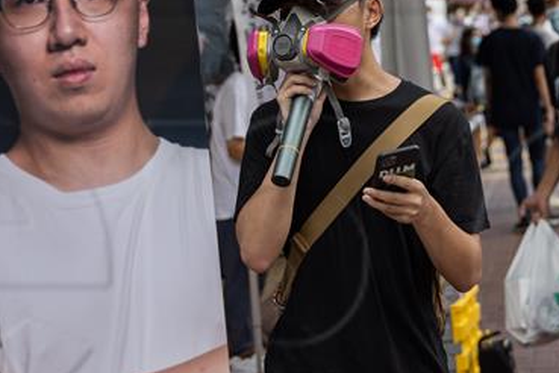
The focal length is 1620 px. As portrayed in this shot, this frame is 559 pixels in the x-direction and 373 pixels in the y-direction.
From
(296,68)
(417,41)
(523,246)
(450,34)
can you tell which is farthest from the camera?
(450,34)

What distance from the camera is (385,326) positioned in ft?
11.4

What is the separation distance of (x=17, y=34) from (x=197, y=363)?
2.12 feet

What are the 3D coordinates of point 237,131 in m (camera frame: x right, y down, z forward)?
(-0.21, -0.28, 8.08)

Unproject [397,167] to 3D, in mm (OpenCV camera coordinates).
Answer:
(237, -38, 3236)

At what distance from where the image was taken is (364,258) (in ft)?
11.4

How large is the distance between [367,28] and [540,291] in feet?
11.6

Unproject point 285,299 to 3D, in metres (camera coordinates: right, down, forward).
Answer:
(0.01, 0.25, 3.52)

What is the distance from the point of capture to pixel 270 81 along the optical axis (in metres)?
3.25

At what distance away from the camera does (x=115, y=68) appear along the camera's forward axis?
263cm

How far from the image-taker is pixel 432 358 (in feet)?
11.6

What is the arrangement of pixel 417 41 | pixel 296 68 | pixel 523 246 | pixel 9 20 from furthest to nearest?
pixel 417 41 > pixel 523 246 > pixel 296 68 > pixel 9 20

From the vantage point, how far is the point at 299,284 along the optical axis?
137 inches

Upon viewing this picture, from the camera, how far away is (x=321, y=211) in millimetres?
3437

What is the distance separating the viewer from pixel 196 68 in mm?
2735

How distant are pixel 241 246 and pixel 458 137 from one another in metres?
0.53

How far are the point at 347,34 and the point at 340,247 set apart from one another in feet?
1.67

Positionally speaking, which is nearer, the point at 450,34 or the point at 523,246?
the point at 523,246

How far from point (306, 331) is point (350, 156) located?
390 mm

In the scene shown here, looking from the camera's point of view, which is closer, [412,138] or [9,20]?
[9,20]

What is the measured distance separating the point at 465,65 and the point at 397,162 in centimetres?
2058

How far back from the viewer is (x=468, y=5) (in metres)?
35.2
